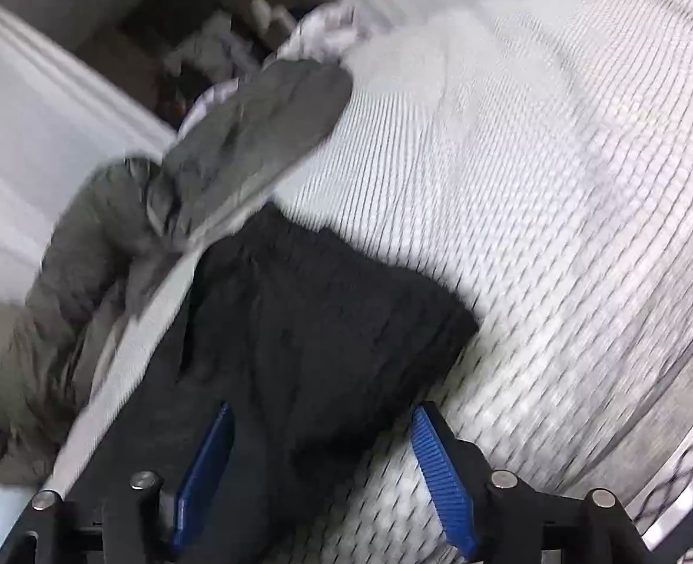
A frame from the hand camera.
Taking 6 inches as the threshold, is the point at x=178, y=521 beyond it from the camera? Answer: no
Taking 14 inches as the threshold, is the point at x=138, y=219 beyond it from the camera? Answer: yes
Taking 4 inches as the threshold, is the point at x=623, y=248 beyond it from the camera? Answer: yes
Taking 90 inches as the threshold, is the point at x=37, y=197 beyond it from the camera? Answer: no
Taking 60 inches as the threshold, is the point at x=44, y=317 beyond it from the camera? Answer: no
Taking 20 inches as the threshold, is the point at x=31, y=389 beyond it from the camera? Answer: yes
